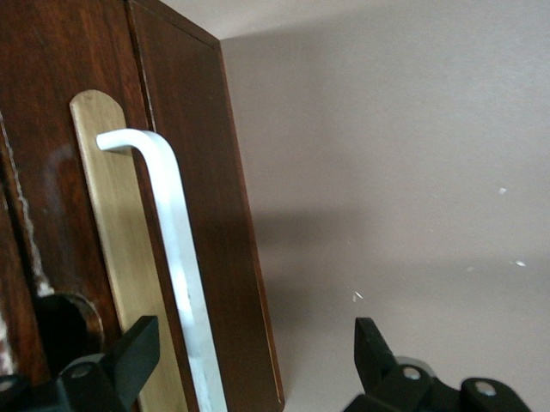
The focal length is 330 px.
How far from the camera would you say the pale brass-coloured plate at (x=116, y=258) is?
about 5.9 in
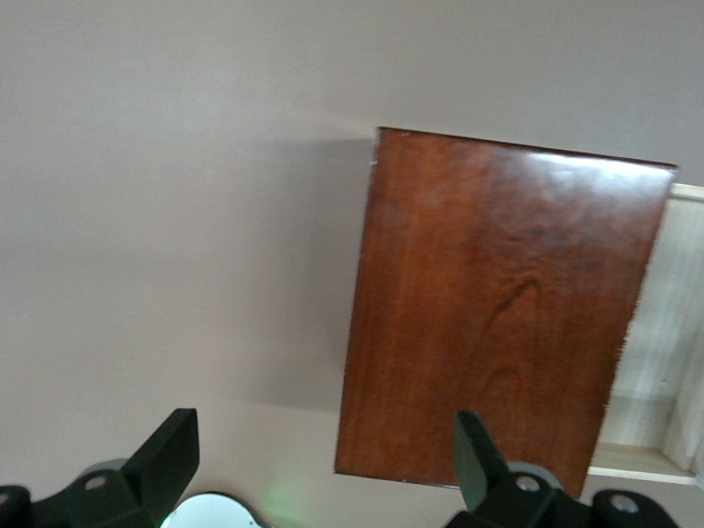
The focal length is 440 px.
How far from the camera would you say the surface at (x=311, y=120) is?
about 22.5 in
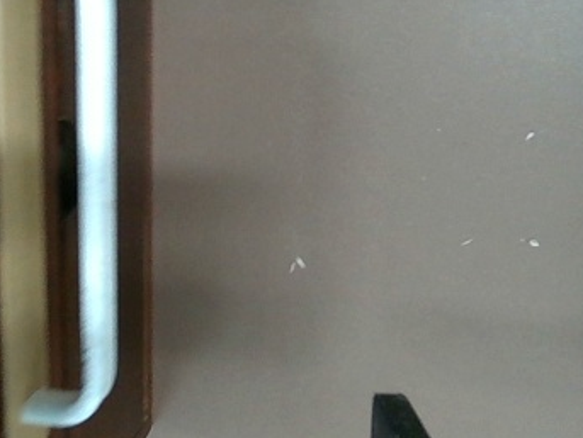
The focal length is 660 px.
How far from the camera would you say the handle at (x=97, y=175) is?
about 8.2 in
